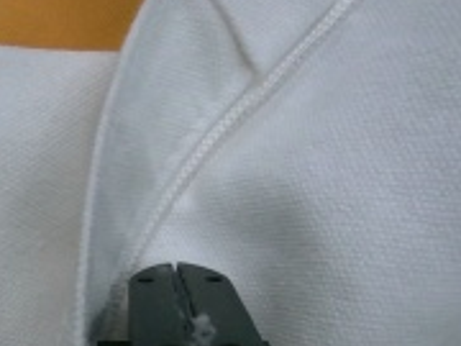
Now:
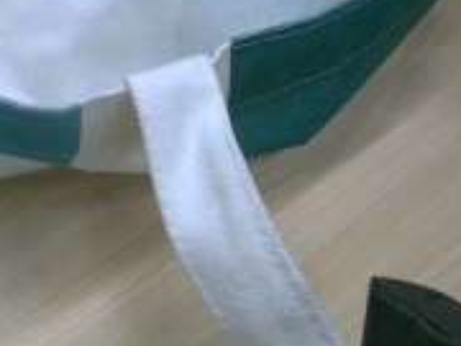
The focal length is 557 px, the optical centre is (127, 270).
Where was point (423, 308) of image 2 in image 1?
on the gripper
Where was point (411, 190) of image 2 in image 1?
out of view
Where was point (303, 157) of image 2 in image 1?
out of view
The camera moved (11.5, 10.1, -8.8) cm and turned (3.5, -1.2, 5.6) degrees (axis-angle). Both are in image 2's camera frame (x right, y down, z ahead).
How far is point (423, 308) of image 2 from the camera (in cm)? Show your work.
In image 1: it moves with the camera, so can't triangulate
Depth ≈ 8.3 cm
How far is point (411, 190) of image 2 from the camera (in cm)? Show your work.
In image 1: out of view, so can't triangulate
Depth ≈ 20.5 cm
